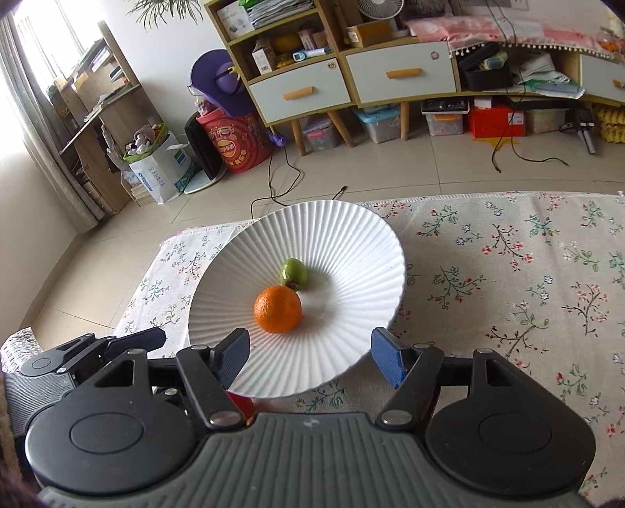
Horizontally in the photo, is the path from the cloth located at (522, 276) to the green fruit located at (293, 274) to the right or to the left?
left
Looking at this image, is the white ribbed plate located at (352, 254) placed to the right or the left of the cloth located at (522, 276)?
left
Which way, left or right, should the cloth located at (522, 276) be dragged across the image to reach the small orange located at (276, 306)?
left
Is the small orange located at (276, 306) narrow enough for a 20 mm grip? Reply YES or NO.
NO
